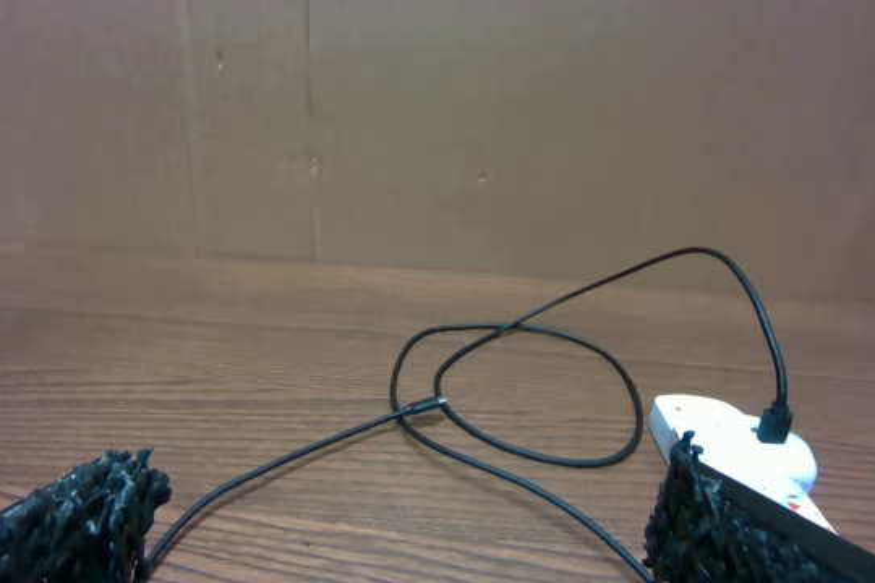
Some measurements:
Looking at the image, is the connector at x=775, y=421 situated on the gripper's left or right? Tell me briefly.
Going by the photo, right.

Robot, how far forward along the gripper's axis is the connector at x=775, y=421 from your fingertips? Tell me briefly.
0.158 meters or so.

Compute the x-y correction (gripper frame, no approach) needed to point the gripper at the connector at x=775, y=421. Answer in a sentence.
Shift 0.199 meters right and 0.113 meters down.

